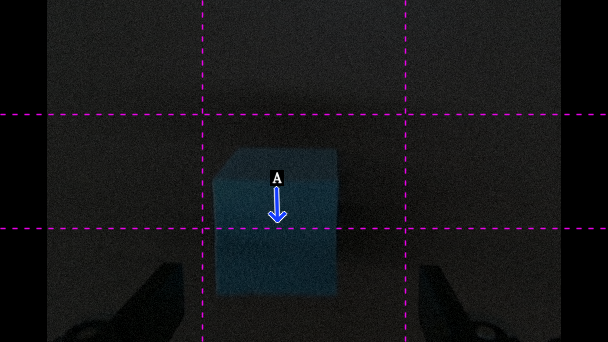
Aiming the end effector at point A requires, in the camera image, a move up.
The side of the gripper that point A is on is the left.
